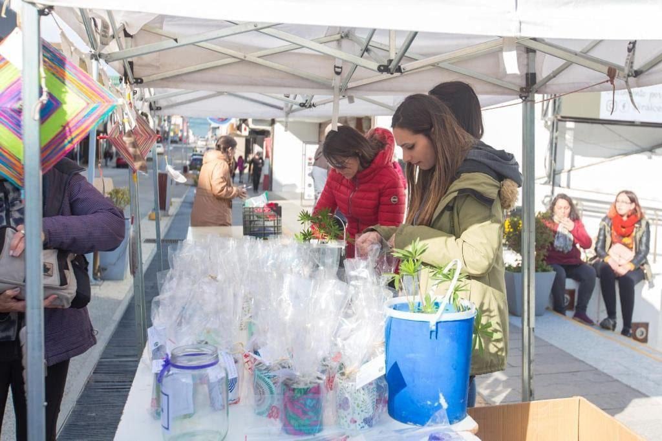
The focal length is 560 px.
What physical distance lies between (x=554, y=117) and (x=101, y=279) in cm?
795

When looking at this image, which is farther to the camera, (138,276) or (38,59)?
(138,276)

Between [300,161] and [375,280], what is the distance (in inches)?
748

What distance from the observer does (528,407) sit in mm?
2064

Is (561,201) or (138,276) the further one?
(561,201)

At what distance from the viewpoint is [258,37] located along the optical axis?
3807 mm

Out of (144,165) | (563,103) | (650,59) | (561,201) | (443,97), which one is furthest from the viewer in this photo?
(563,103)

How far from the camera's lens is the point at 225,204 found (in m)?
6.64

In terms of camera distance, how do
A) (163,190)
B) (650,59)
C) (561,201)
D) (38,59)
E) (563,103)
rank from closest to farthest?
1. (38,59)
2. (650,59)
3. (561,201)
4. (563,103)
5. (163,190)

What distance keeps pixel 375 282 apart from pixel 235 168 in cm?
2697

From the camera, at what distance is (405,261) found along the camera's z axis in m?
1.74

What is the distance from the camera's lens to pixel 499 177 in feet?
6.88

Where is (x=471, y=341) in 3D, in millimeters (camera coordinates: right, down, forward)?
(414, 357, 1653)

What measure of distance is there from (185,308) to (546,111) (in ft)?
31.4

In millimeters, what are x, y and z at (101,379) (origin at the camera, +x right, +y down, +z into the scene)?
(-1771, 1228, 4328)

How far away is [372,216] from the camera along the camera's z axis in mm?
3941

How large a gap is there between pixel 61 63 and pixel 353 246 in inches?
90.1

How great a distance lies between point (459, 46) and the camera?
380cm

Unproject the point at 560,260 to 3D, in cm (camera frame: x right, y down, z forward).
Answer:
(272, 48, 668)

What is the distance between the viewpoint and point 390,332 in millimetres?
1643

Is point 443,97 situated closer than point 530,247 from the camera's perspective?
Yes

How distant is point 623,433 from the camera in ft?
6.30

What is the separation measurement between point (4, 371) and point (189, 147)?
61690 mm
